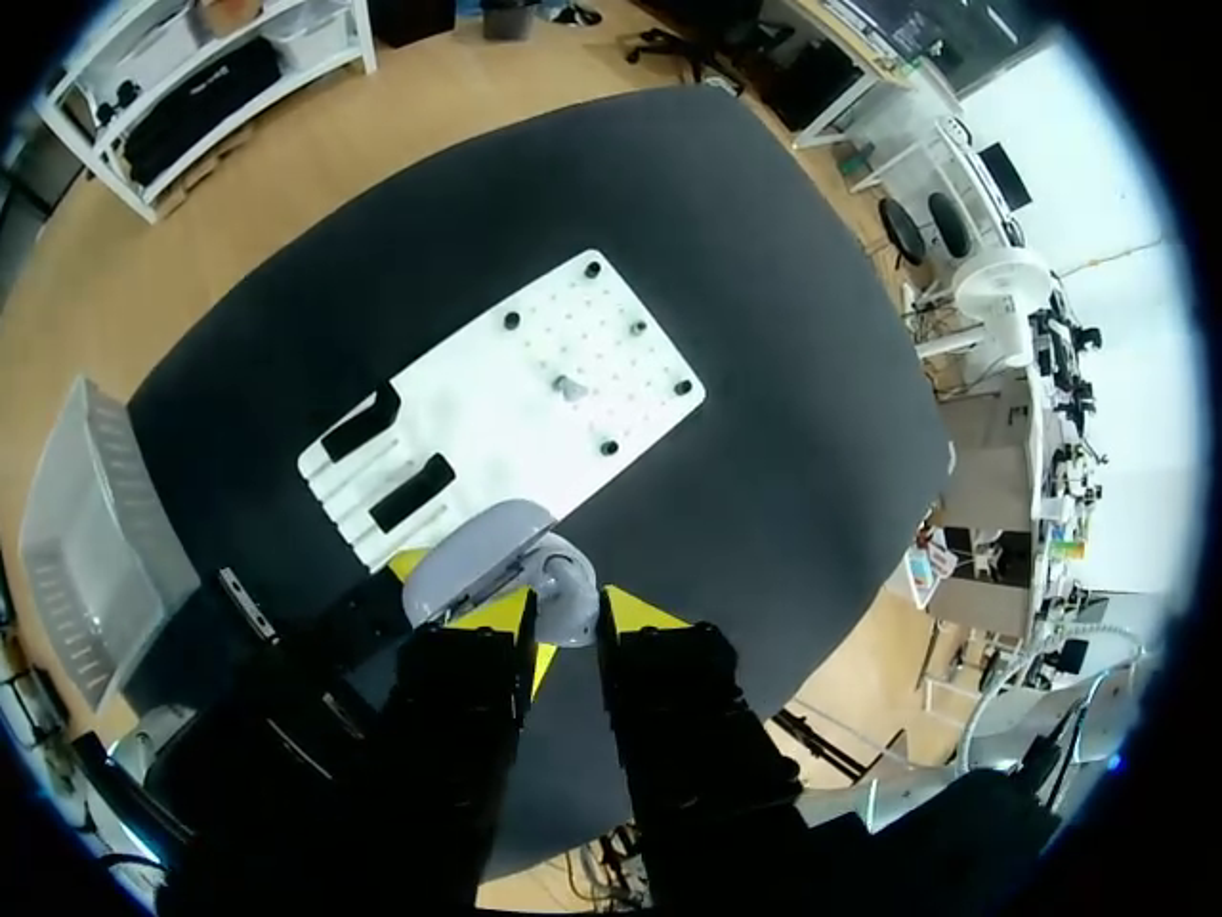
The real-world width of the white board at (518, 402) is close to 159 mm.
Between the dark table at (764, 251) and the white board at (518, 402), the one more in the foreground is the white board.
